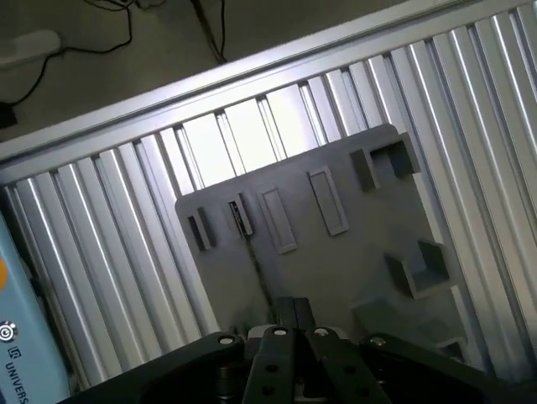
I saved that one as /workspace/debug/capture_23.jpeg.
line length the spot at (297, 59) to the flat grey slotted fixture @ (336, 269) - 7.6 inches
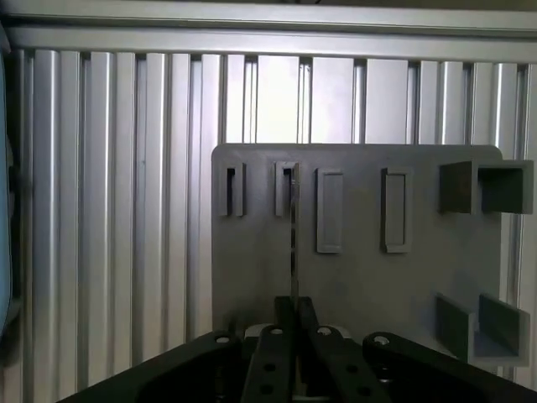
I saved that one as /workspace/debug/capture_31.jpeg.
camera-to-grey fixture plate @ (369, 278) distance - 9.2 inches
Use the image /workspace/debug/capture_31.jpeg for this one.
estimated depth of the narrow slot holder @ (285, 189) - 8.9 inches
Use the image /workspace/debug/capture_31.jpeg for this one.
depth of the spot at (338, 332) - 4.3 inches
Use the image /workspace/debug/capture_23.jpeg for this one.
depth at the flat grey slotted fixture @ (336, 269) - 11.5 inches
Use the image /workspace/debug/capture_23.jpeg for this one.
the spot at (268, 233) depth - 11.5 inches
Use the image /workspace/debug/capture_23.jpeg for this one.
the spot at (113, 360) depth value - 11.8 inches
